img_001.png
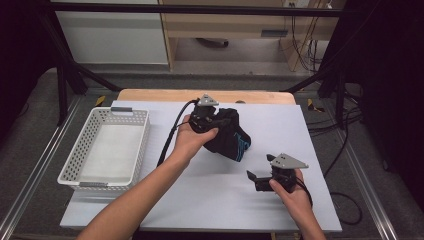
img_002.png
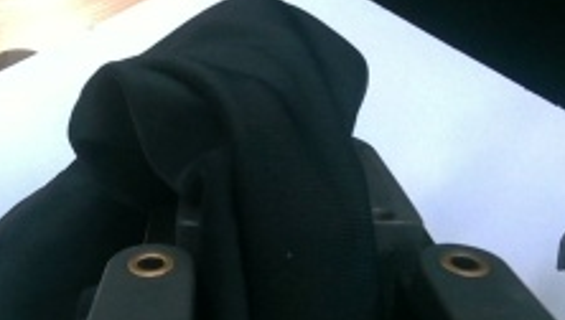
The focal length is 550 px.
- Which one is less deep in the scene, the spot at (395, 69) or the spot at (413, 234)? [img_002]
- The spot at (413, 234).
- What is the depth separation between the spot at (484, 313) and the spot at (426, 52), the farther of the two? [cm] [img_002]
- 36.8 centimeters.
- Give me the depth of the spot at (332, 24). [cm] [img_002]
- 43.2 centimeters.
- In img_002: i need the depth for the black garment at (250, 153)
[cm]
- 8.1 centimeters.
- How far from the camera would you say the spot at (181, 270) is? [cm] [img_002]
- 7.2 centimeters.
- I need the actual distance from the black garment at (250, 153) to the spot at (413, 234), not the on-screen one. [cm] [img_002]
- 2.7 centimeters.
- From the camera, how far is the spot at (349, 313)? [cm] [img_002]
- 7.4 centimeters.
